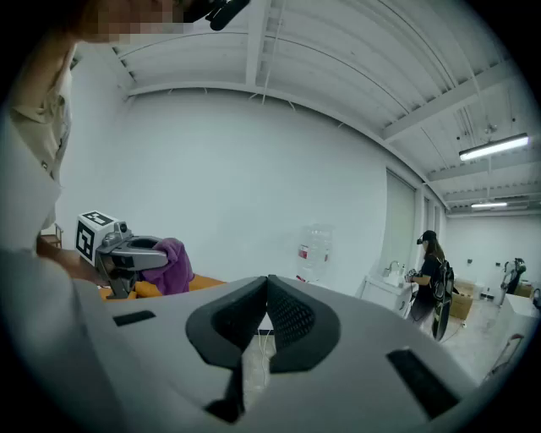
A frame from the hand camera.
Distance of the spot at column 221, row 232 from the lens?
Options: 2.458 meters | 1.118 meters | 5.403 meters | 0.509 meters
1.118 meters
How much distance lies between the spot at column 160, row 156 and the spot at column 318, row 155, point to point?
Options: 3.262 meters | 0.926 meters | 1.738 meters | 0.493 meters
1.738 meters
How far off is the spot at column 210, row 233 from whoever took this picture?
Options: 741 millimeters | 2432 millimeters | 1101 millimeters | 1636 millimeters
1101 millimeters
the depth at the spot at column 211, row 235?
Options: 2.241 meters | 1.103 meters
1.103 meters
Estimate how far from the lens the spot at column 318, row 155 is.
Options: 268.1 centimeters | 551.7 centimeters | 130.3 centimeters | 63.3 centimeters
130.3 centimeters
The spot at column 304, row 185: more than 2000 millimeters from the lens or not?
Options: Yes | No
No
